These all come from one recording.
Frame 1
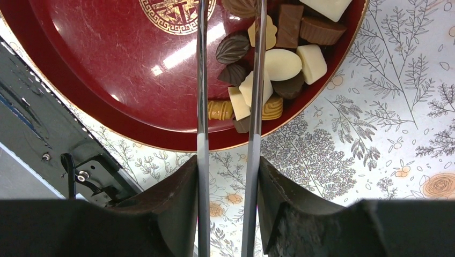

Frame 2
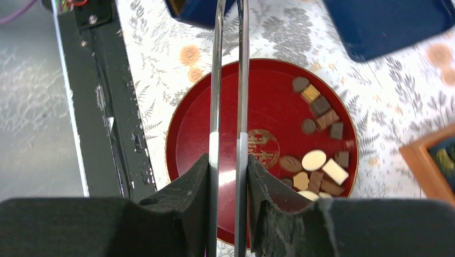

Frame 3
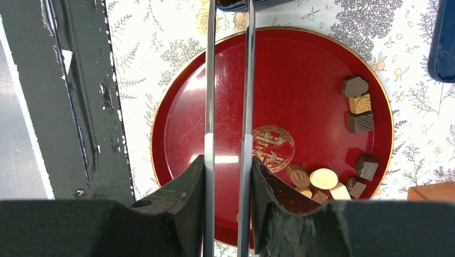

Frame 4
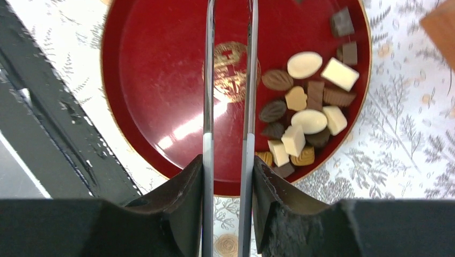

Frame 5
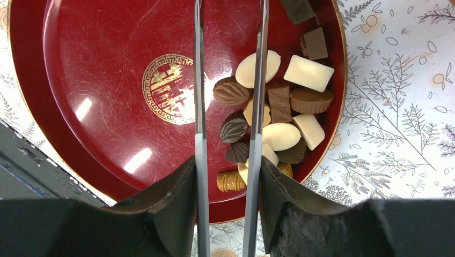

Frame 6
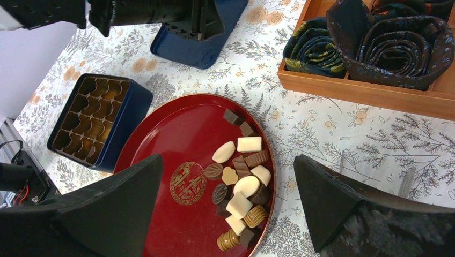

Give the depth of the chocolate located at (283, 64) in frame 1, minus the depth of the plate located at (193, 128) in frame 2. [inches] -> -7.9
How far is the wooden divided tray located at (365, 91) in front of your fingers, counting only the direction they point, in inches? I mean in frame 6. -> 5.4
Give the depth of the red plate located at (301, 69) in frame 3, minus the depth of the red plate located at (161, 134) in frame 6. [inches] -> -6.3
